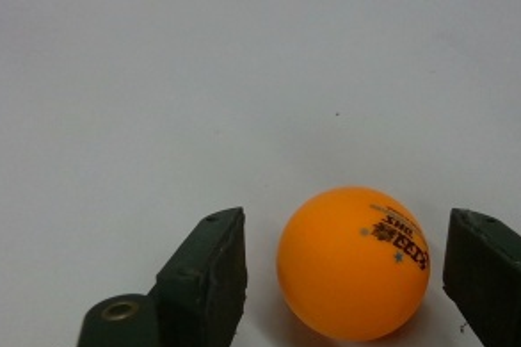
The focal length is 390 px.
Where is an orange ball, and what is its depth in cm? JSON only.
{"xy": [352, 246], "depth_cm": 8.5}
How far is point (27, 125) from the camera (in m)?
0.147
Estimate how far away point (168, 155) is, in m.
0.140
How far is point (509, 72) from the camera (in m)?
0.159
